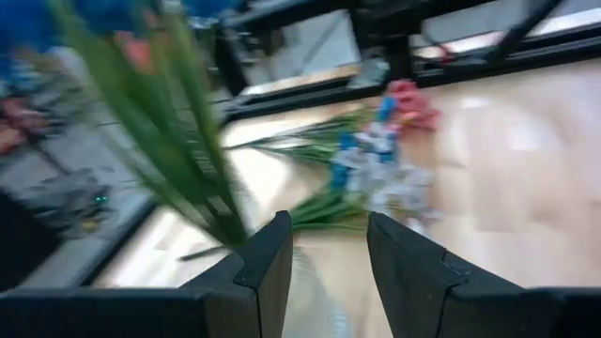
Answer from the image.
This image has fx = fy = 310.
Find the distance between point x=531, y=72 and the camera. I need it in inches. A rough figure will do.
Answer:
17 inches
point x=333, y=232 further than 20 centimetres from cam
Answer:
yes
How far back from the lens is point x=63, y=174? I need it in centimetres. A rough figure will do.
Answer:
309 centimetres
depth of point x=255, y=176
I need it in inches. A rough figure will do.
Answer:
18 inches
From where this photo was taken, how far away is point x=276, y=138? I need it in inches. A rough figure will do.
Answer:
21 inches
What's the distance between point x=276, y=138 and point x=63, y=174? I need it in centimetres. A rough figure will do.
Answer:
352 centimetres
